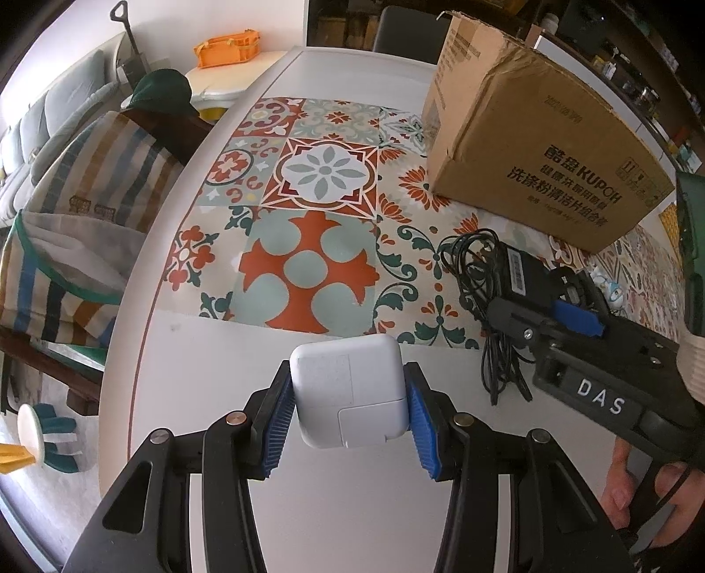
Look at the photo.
Guess how far the point at 406,401 is from the lens. In centimeters, please. Use a full sentence.
The photo places the point at 406,401 at a depth of 9.9 centimetres.
In this picture, how far from the camera is the point at 305,495? In centimeters, please. Use a full sentence.
The point at 305,495 appears at a camera distance of 12.4 centimetres.
Depth to the point at 465,210, please. In centimeters, please. Use a full sentence.
Relative to the camera, the point at 465,210 sits at a depth of 21.6 centimetres.
How far is the point at 226,420 from where the picture was taken? In centimeters, please. Tell me briefly.
The depth of the point at 226,420 is 7.5 centimetres.
Less than 40 centimetres between the lens and the point at 465,243?
yes
What is the depth value of the point at 506,458? In centimeters, please. Use a full sentence.
The range from the camera to the point at 506,458 is 6.2 centimetres.
What is the depth value of the point at 309,526? In centimeters, please. Use a full sentence.
The point at 309,526 has a depth from the camera of 11.6 centimetres.
